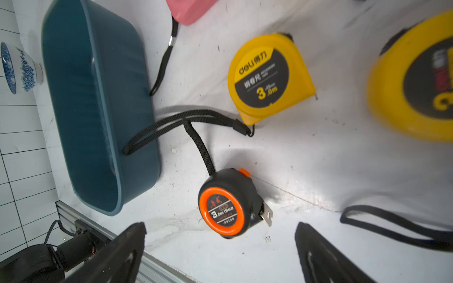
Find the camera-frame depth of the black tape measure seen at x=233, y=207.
0.129 m

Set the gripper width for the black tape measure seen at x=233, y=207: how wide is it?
0.053 m

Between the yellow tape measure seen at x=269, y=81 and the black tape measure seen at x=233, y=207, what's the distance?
0.095 m

